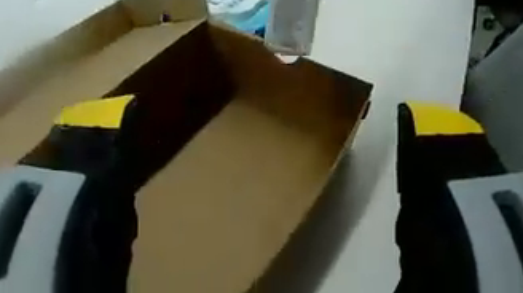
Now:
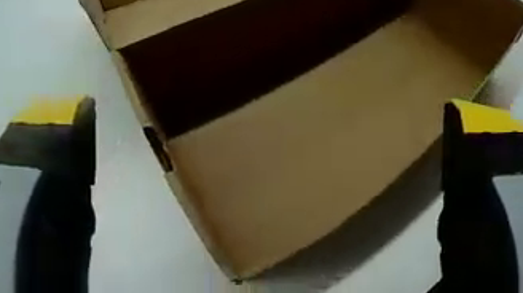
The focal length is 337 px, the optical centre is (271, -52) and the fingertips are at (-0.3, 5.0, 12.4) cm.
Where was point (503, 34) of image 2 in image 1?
[345, 112]
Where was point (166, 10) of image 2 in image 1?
out of view
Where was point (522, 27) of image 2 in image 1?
[366, 103]
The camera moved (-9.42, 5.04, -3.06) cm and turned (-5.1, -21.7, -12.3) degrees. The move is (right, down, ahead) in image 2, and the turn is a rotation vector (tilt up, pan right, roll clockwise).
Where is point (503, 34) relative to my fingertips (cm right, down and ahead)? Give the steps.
Match in image 1: (345, 112)
Lens distortion: noticeable, but triangulation still works here
With the camera's turn undone = (345, 112) rotated by (5.1, 21.7, 12.3) degrees = (450, 125)
Shift in y = 125 − 34 = 91 px
Pixels from centre = 125 − (-52) = 177 px
Depth = (focal length × move down − pixels from centre × move ahead) / shift = (337 × 5.04 − 177 × (-3.06)) / 91 = (1698.48 − (-541.62)) / 91 = 2240.1 / 91 = 24.6 cm
Right of the camera ≈ 21.1 cm
Down from the camera ≈ 7.8 cm
From the fingertips = (right, down, depth) − fingertips = (21.1, 7.8, 24.6) − (-0.3, 5.0, 12.4) = (21.4, 2.8, 12.2) cm
If I closed now, would that point be between the fingertips? no
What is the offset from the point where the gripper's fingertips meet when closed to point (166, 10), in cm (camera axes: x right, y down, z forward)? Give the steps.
Match in image 1: out of view, so can't triangulate
Depth ≈ 26.1 cm
Right of the camera ≈ -8.5 cm
Down from the camera ≈ 5.0 cm
From the fingertips = (right, down, depth) − fingertips = (-8.5, 5.0, 26.1) − (-0.3, 5.0, 12.4) = (-8.2, 0.0, 13.7) cm
If I closed now, would that point be between the fingertips? no
